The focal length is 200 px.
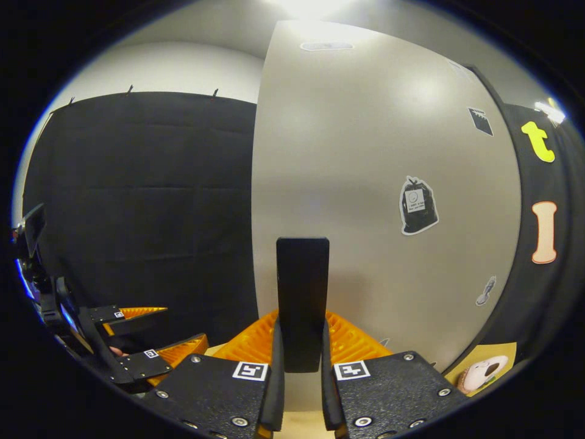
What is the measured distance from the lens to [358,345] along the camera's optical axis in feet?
0.27

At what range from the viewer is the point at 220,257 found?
1.972 ft

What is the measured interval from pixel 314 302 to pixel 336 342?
3.3 centimetres

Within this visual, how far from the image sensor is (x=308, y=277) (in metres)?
0.11

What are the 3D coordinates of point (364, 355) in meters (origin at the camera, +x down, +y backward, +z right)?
(0.080, -0.071, 0.036)

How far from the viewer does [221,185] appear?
606 millimetres

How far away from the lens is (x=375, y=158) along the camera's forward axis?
140 mm

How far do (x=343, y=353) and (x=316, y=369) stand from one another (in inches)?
2.37

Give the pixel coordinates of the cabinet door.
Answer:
(373, 152)

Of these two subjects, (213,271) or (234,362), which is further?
(213,271)

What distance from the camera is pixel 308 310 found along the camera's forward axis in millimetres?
110

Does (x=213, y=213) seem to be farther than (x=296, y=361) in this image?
Yes

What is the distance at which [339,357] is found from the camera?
7.4cm

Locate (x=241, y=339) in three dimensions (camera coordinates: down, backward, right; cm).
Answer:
(8.1, -9.2, -3.2)

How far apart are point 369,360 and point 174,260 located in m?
0.58

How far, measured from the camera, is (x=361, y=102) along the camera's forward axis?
0.14 metres

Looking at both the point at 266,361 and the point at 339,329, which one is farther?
the point at 339,329

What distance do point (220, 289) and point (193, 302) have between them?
11.1cm
